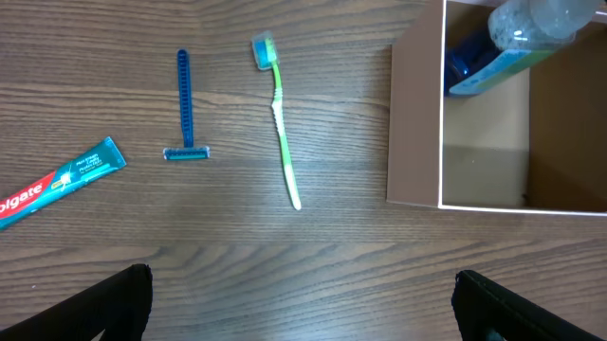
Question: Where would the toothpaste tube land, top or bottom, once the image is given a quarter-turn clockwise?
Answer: top

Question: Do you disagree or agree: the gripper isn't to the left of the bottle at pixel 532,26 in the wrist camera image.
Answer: disagree

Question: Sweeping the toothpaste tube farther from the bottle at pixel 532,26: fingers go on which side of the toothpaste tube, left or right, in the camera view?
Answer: right

